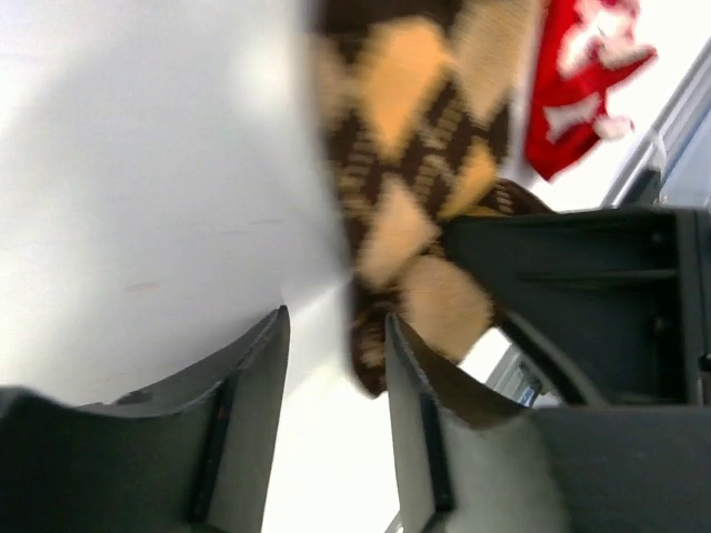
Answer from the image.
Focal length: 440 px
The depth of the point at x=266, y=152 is 12.5 centimetres.
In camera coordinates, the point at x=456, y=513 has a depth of 5.8 centimetres.
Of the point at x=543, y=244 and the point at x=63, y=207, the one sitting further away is the point at x=543, y=244.
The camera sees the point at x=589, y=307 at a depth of 14.5 centimetres.
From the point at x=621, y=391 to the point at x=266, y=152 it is 12.9 centimetres.
